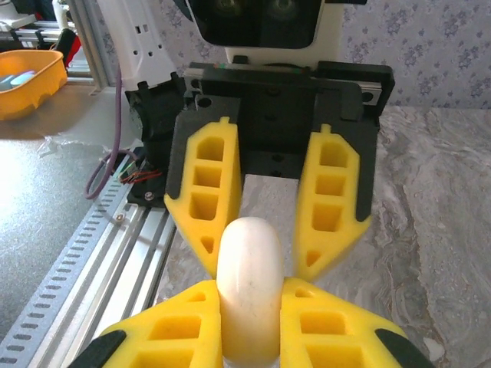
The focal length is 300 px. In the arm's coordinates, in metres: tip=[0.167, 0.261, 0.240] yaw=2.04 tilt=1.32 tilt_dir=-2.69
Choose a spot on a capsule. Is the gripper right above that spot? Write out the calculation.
Capsule: pixel (247, 284)
Where the gripper would land: (250, 297)
Error right in the picture ≈ -0.001 m
Error up in the picture ≈ -0.007 m, after correcting for the viewing angle (in raw pixels, the point is above the landing spot)
Picture right, in the arm's axes = (cos(yaw), sin(yaw)) = (cos(2.04), sin(2.04)) = (-0.452, 0.892)
Picture up, in the arm's axes = (-sin(yaw), cos(yaw)) = (-0.892, -0.452)
Move = error right * picture right + error up * picture up = -0.001 * (-0.452, 0.892) + (-0.007) * (-0.892, -0.452) = (0.007, 0.002) m
New position = tip + move = (0.167, 0.261) + (0.007, 0.002) = (0.174, 0.263) m
Distance to move = sqrt(0.007^2 + 0.002^2) = 0.007 m
Lined up (within 0.02 m)? 0.007 < 0.02, so yes
